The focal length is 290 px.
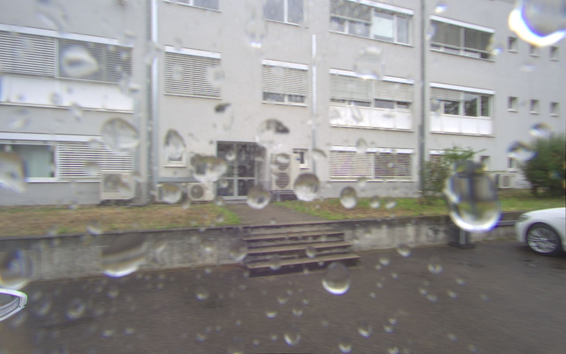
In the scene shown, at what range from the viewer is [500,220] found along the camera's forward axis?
24.0 ft

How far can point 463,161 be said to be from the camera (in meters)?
11.3

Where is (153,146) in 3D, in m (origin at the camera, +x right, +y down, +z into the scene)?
(-4.41, -1.18, 9.81)

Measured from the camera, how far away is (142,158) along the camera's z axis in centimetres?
970

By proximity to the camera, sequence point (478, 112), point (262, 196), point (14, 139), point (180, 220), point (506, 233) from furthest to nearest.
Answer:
point (478, 112) → point (262, 196) → point (14, 139) → point (506, 233) → point (180, 220)

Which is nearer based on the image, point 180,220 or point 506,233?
point 180,220

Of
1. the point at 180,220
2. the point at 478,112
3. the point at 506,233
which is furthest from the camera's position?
the point at 478,112

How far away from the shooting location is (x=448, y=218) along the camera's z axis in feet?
22.2

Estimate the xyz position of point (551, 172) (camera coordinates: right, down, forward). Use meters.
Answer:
(9.96, -0.37, 10.77)

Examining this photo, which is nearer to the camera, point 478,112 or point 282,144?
point 282,144

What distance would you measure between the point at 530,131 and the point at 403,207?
12.7 m

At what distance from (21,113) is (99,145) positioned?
2.18m

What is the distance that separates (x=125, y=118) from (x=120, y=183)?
2.11m

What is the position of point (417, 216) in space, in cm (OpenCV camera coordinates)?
(307, 76, 660)

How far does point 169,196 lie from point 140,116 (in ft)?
9.04

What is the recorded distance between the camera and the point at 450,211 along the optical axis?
7.91 m

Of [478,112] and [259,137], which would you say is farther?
[478,112]

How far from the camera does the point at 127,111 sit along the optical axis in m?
9.67

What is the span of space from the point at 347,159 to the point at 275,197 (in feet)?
11.7

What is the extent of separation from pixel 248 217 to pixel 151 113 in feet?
18.6

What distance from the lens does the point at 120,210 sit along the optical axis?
783cm

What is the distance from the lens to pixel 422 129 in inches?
527

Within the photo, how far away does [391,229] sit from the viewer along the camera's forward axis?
626cm
